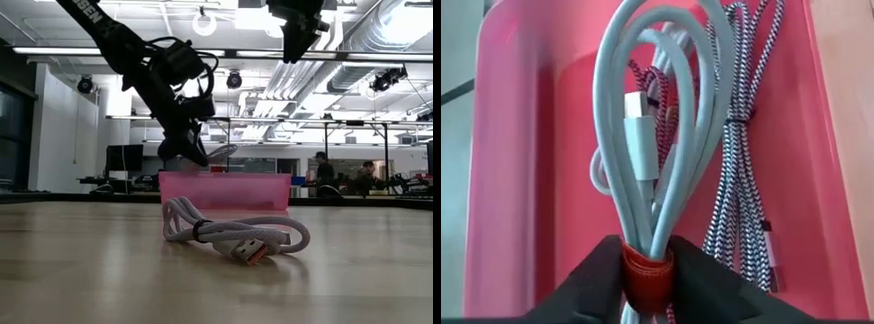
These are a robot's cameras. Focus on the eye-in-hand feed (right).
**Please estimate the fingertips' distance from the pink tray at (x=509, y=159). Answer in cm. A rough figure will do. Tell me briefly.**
15 centimetres in a straight line.

